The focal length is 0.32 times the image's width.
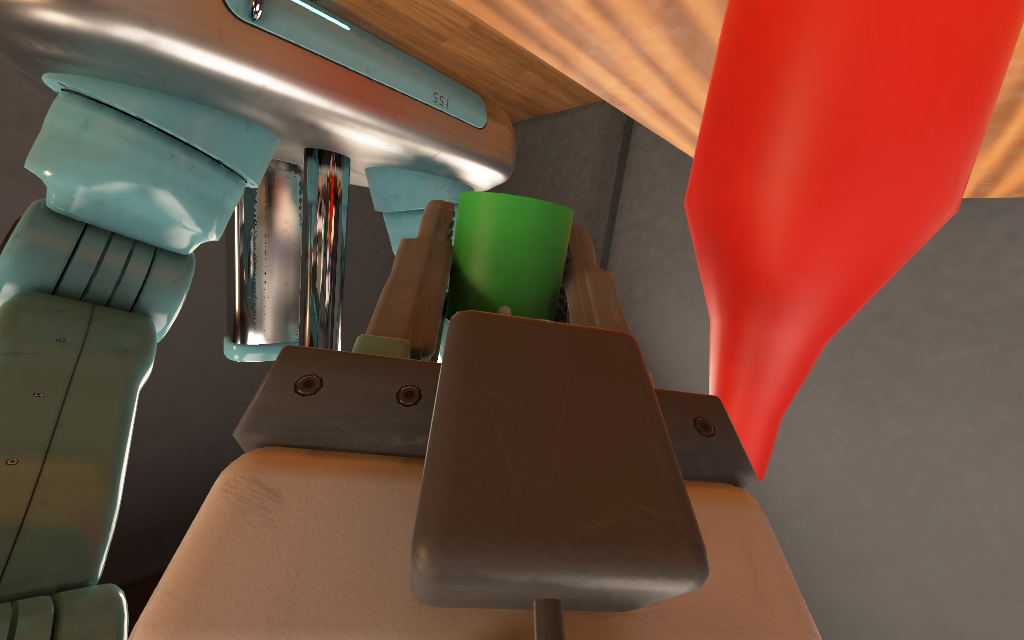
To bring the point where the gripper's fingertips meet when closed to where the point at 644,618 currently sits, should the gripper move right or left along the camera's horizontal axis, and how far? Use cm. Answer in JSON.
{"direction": "right", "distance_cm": 2.1}

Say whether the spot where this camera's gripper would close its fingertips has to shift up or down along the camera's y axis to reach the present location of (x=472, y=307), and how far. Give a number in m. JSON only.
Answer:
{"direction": "down", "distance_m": 0.029}

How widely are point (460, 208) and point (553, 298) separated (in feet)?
0.139

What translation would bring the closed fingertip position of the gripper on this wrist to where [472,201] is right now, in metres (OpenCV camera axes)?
(-0.009, -0.003, -0.043)

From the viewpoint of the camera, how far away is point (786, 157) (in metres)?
0.164

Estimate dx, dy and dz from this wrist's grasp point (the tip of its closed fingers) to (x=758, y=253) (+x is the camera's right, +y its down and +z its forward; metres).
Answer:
(0.127, 0.000, 0.029)

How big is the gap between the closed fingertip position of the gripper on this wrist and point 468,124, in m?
0.328

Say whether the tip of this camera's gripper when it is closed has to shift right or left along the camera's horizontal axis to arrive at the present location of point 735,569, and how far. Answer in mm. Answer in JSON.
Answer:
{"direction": "right", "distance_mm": 38}

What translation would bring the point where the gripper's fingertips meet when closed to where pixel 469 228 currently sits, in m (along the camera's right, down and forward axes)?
(-0.010, 0.005, -0.041)

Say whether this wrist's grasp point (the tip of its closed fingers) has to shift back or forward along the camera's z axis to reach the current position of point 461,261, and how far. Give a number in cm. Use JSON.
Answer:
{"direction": "back", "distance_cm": 3.8}

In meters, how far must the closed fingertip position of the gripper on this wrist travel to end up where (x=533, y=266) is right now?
0.047

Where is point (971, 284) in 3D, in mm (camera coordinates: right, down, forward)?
(1655, -128, 1313)

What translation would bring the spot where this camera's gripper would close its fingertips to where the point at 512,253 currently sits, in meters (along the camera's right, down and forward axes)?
(0.003, 0.013, -0.045)

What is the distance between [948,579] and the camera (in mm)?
1367

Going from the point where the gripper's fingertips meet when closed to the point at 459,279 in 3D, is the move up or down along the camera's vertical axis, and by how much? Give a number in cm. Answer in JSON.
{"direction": "down", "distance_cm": 2.0}

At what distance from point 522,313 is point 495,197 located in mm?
36

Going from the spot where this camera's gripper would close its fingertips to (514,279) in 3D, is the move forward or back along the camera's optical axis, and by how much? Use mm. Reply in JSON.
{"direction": "back", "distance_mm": 43}

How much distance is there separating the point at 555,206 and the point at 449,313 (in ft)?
0.160

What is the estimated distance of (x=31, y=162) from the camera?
28.2 centimetres

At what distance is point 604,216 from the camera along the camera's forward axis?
2.358 metres
